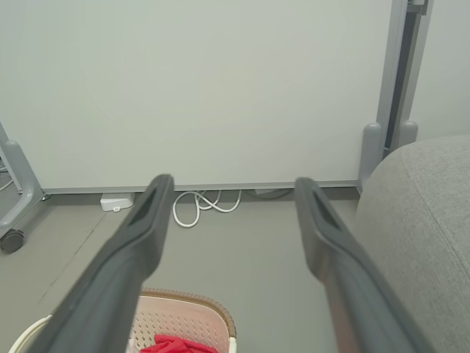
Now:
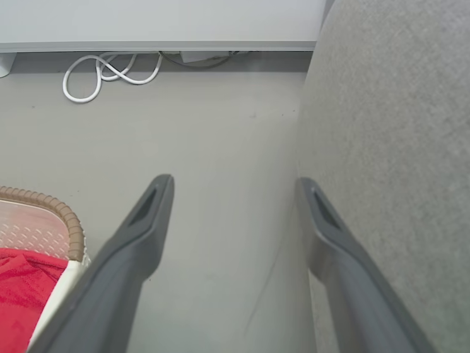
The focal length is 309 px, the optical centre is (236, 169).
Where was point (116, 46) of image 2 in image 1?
[210, 186]
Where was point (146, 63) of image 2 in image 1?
[229, 195]
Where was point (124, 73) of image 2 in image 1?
[215, 204]
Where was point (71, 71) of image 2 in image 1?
[177, 202]
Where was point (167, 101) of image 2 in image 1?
[248, 226]
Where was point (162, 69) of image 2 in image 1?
[242, 200]
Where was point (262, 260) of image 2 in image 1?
[334, 351]
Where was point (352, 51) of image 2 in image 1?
[380, 222]
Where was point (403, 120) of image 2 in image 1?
[404, 264]
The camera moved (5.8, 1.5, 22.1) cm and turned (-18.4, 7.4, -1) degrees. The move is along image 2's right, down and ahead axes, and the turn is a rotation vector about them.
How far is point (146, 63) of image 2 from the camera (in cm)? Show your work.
Same point in image 1: (229, 195)
Lens distortion: small
Corrected for the turn = (229, 195) rotated by (18.4, -7.4, 1) degrees = (188, 93)
Disparity in x = 188 − 146 = 42 px
Pixels from centre = 188 − 236 = -48 px
Depth = (focal length × move right − pixels from centre × move ahead) ÷ disparity = (309 × 5.8 − (-48) × 22.1) ÷ 42 = (1792.2 − (-1060.8)) ÷ 42 = 2853 ÷ 42 = 67.9 cm
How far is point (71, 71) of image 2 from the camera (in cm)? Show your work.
Same point in image 1: (177, 202)
Lens distortion: small
Corrected for the turn = (177, 202) rotated by (18.4, -7.4, 1) degrees = (133, 99)
Disparity in x = 133 − 71 = 62 px
Pixels from centre = 133 − 236 = -103 px
Depth = (focal length × move right − pixels from centre × move ahead) ÷ disparity = (309 × 5.8 − (-103) × 22.1) ÷ 62 = (1792.2 − (-2276.3)) ÷ 62 = 4068.5 ÷ 62 = 65.6 cm
